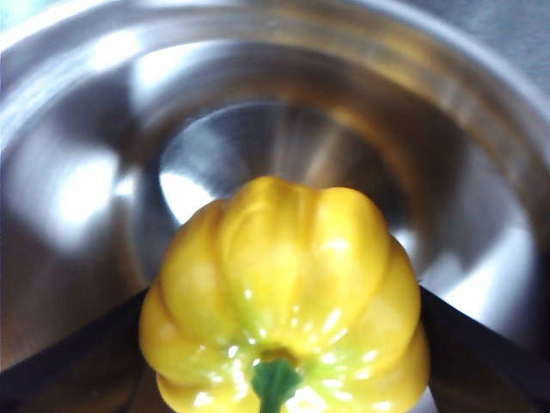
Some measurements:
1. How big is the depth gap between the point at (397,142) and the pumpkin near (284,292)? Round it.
by 5 centimeters
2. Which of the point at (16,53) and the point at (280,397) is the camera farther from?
The point at (16,53) lies farther out.
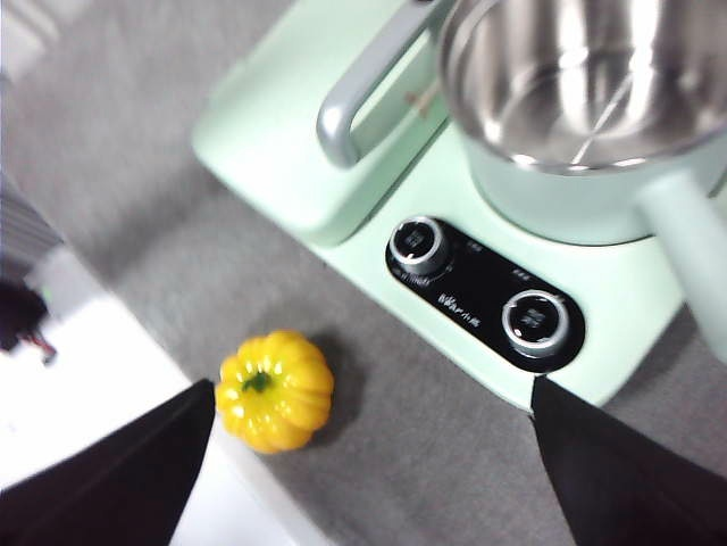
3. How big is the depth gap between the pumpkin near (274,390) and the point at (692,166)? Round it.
by 11 centimeters
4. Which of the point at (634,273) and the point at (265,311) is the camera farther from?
The point at (265,311) lies farther out.
